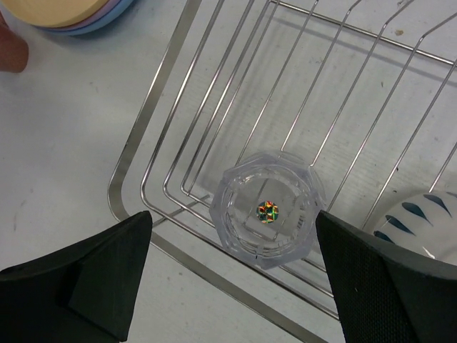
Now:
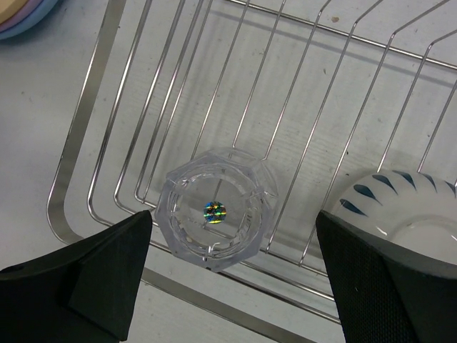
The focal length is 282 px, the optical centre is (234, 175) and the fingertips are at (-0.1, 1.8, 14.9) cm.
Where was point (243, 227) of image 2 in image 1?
[294, 229]
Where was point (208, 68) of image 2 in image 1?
[264, 72]
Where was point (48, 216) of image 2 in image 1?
[108, 197]
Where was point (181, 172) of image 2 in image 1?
[238, 171]
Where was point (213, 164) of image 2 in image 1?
[268, 165]
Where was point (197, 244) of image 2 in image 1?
[246, 241]
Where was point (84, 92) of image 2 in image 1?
[152, 88]
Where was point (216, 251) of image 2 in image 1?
[265, 250]
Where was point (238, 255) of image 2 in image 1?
[285, 256]
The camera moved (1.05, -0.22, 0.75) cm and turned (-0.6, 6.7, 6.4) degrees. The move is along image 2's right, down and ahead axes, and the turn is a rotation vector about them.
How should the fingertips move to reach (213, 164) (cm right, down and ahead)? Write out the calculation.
In image 1: (268, 165)
Lens distortion: small
Without the rotation = (268, 165) rotated by (0.6, -6.7, -6.4) degrees = (233, 160)
Parallax in x = 233 - 213 = 20 px
Pixels from centre = 233 - 234 = -1 px
Depth = (focal length × move right - pixels from centre × move ahead) / parallax = (282 × 1.05 - (-1) × 0.75) / 20 = (296.1 - (-0.75)) / 20 = 296.85 / 20 = 14.8 cm
Right of the camera = (x - centre x) × depth / focal length = (213 - 234) × 14.8 / 282 = -1.1 cm
Down from the camera = (y - centre y) × depth / focal length = (164 - 175) × 14.8 / 282 = -0.6 cm
From the fingertips = (right, down, depth) - fingertips = (-1.1, -0.6, 14.8) - (-0.1, 1.8, 14.9) = (-1.0, -2.4, -0.1) cm
Is that point where the fingertips would close? no
